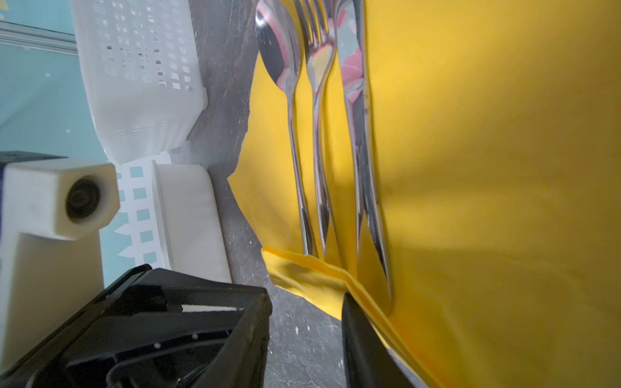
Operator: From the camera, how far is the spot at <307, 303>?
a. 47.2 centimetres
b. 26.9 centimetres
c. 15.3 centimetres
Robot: c. 15.3 centimetres
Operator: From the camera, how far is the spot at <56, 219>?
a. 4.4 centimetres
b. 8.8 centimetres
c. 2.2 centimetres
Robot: b. 8.8 centimetres
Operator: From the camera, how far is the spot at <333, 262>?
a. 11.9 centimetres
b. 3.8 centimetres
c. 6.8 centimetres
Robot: a. 11.9 centimetres
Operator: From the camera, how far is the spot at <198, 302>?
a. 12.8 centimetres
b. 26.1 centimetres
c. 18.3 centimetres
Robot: a. 12.8 centimetres
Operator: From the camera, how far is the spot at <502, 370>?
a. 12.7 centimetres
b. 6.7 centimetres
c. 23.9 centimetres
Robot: b. 6.7 centimetres
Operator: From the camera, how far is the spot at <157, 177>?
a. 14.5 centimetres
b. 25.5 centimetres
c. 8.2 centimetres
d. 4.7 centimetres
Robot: b. 25.5 centimetres
